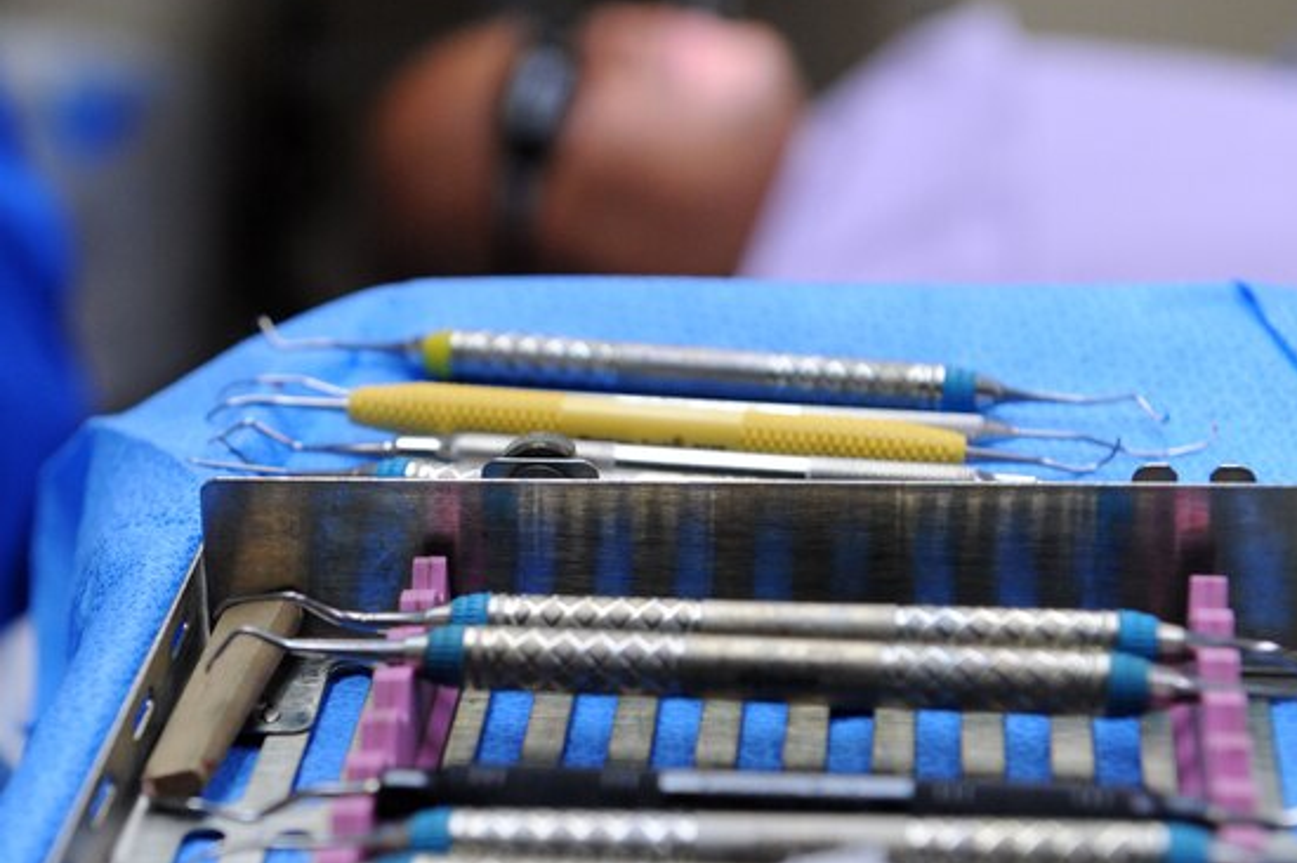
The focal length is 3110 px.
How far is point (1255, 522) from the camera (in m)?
0.474
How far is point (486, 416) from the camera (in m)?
0.524
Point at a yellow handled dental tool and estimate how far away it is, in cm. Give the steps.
Location: (623, 418)
Endpoints: (220, 404), (991, 453)
Size in pixels = √((991 - 220)² + (453 - 404)²) = 773 px
True size ≈ 12.9 cm
Depth = focal length × true size / size in pixels = 3110 × 12.9 / 773 = 51.9 cm
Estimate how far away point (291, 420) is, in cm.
54.6
